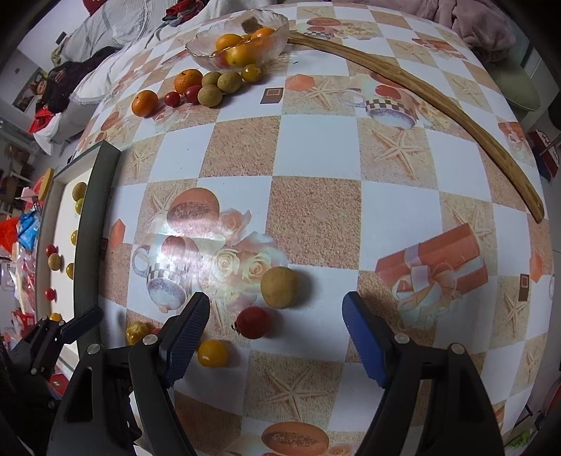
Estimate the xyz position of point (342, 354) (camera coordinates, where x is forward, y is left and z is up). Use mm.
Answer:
(124, -45, -76)

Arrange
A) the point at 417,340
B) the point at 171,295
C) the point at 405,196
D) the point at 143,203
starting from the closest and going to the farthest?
the point at 417,340, the point at 405,196, the point at 171,295, the point at 143,203

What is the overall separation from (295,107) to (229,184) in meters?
0.094

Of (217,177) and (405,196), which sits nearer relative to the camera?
(405,196)

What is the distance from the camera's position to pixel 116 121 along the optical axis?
0.245 metres

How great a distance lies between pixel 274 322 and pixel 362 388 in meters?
0.081

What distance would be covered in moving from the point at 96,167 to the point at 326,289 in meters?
0.276

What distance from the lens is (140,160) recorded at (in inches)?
7.90

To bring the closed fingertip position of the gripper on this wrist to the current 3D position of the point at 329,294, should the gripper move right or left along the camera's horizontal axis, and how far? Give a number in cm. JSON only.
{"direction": "right", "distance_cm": 3.4}

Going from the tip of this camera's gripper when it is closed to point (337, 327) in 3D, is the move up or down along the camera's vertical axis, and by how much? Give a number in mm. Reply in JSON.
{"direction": "down", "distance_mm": 21}

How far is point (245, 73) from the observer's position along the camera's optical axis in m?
0.173

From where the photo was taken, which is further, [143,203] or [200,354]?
[143,203]

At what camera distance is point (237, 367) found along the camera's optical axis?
0.447ft

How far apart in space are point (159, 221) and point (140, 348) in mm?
135

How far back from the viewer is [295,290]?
12.5cm

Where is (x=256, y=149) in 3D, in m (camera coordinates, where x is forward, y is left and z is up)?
(0.167, 0.015, 0.075)

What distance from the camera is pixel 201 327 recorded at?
0.330 feet

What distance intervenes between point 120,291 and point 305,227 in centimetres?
18.9

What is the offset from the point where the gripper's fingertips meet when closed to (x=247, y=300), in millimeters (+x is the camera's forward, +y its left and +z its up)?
(16, 20, -6)

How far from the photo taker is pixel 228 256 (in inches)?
6.05

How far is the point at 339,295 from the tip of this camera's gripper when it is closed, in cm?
4.0

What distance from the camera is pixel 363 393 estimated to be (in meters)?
0.114

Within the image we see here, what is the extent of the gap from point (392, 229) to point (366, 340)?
0.277 ft

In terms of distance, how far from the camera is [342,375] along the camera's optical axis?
121mm

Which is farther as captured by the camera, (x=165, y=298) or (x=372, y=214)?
(x=165, y=298)

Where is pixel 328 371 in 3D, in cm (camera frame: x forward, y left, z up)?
(12.3, -3.6, -8.9)

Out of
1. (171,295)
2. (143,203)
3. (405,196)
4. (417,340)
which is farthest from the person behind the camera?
(143,203)
